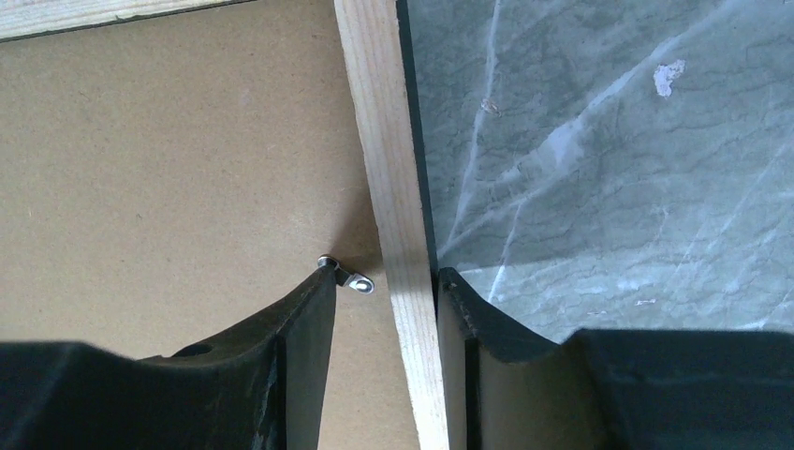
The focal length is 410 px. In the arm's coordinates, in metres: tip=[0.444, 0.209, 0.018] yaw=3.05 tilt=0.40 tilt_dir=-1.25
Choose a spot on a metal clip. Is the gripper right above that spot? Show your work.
Metal clip: pixel (356, 279)
Spot straight below the gripper: (388, 274)
Offset right in the image ≈ -0.015 m
Offset up in the image ≈ -0.009 m
Image right, in the arm's axes = (cos(yaw), sin(yaw)) = (cos(3.05), sin(3.05)) = (-0.996, 0.091)
Image up, in the arm's axes = (-sin(yaw), cos(yaw)) = (-0.091, -0.996)
Move = offset right × image right + offset up × image up = -0.015 × (-0.996, 0.091) + (-0.009) × (-0.091, -0.996) = (0.016, 0.008) m
New position = tip + move = (0.444, 0.209) + (0.016, 0.008) = (0.460, 0.217) m
Distance to move = √(0.016² + 0.008²) = 0.018 m
Lined up (within 0.02 m)? 0.018 < 0.02, so yes
